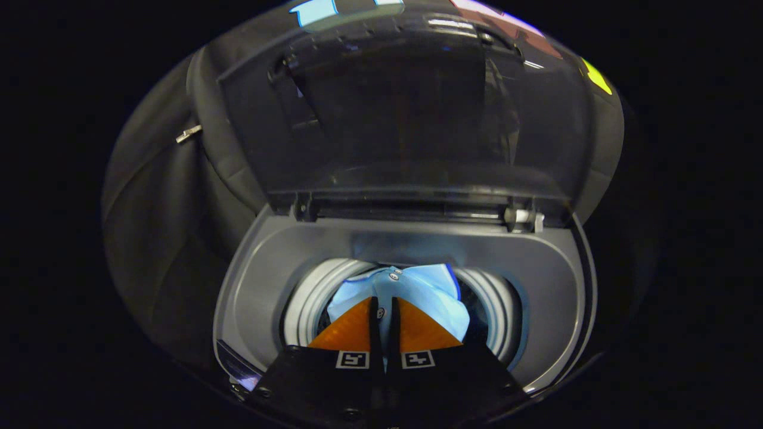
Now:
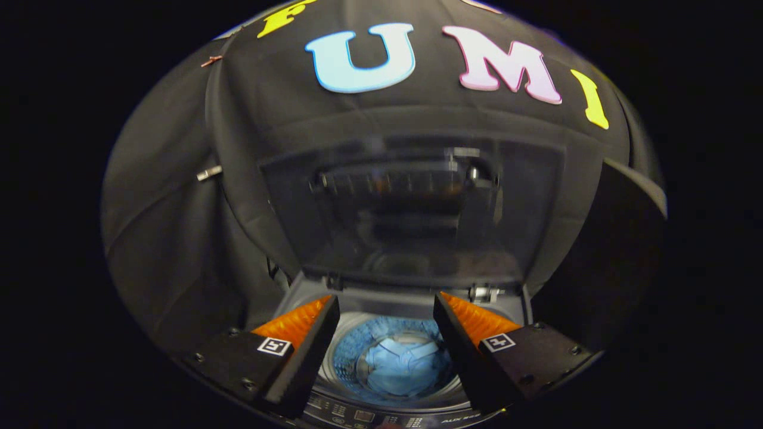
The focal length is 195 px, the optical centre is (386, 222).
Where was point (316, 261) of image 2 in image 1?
[285, 184]
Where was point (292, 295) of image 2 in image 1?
[253, 238]
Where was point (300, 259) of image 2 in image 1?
[264, 184]
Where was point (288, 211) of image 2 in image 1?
[244, 118]
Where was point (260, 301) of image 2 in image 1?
hidden
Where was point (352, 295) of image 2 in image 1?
[331, 226]
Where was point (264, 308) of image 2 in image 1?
hidden
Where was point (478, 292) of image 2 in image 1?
[518, 215]
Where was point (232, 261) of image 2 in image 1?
[219, 224]
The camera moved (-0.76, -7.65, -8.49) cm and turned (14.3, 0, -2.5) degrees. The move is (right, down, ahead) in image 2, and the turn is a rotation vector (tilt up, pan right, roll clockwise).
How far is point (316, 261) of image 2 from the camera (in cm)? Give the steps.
Same point in image 1: (285, 184)
Lens distortion: too large to triangulate
Estimated depth ≈ 29.4 cm
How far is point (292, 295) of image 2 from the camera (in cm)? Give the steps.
Same point in image 1: (253, 238)
Lens distortion: too large to triangulate
Estimated depth ≈ 27.7 cm
